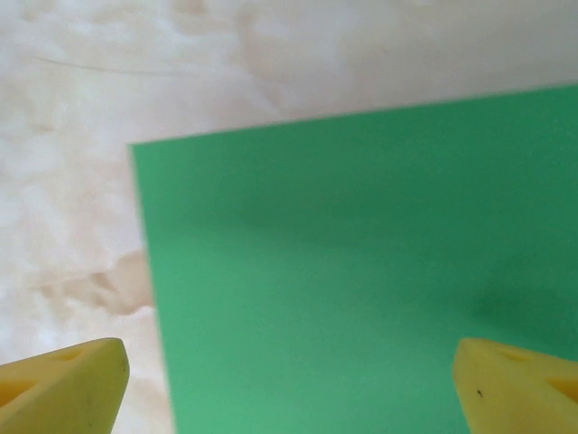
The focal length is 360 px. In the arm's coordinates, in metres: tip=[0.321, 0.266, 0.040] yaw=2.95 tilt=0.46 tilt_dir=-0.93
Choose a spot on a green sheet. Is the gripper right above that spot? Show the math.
Green sheet: at (328, 253)
Spot straight below the gripper: (322, 311)
Offset right in the picture ≈ 0.002 m
Offset up in the picture ≈ 0.021 m
Picture right, in the arm's axes = (cos(yaw), sin(yaw)) = (cos(2.95), sin(2.95)) = (-0.982, 0.190)
Picture up, in the arm's axes = (-sin(yaw), cos(yaw)) = (-0.190, -0.982)
Move = offset right · picture right + offset up · picture up = 0.002 · (-0.982, 0.190) + 0.021 · (-0.190, -0.982) = (-0.006, -0.020) m
New position = tip + move = (0.321, 0.266) + (-0.006, -0.020) = (0.315, 0.246) m
Length of the move = √((-0.006)² + (-0.020)²) = 0.021 m
Lined up (within 0.02 m)? 0.021 ≥ 0.02, so no
